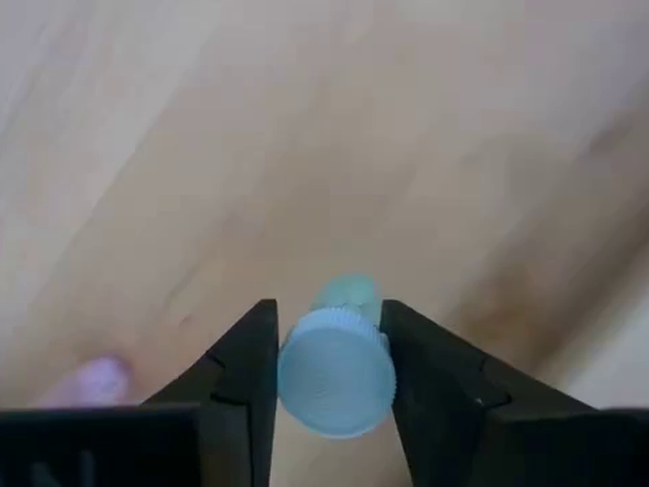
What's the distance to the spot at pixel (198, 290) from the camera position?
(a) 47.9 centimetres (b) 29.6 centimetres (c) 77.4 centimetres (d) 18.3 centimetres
d
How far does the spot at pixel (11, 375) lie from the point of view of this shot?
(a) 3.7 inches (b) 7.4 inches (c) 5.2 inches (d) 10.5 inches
b
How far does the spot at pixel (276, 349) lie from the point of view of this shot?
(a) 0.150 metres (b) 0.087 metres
b
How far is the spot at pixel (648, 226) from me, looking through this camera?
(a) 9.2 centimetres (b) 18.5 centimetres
b
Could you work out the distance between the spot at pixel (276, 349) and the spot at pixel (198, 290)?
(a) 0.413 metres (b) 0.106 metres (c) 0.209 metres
b
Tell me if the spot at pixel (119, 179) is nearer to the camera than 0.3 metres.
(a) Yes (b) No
a
